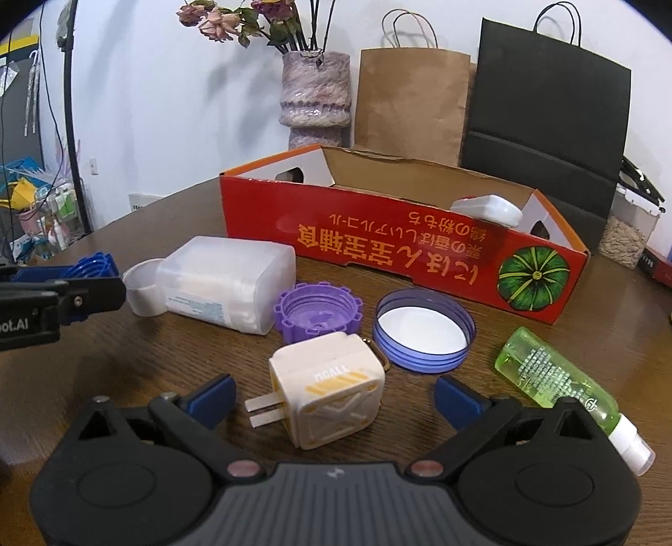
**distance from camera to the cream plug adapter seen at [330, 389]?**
Close to 4.6in.

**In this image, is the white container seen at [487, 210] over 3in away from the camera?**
yes

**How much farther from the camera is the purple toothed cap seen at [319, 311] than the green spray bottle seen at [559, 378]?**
The gap is 2.1in.

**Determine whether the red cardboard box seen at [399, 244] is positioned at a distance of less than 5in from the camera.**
no

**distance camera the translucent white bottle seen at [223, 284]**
It's about 7.0in away.

